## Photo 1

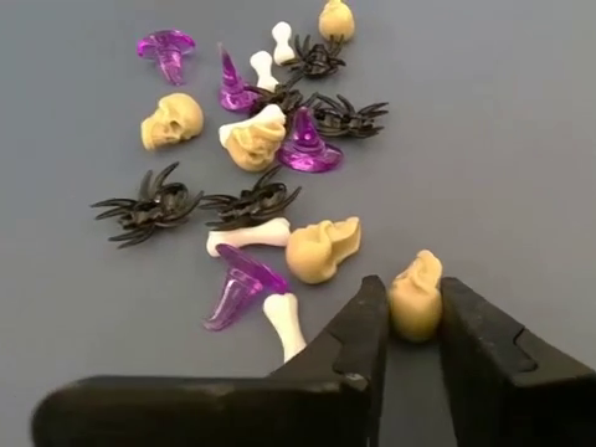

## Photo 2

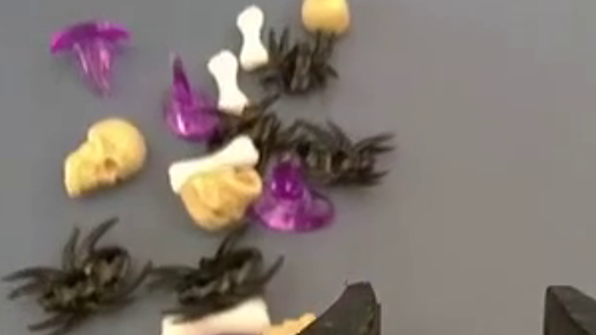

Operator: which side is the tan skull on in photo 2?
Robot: left
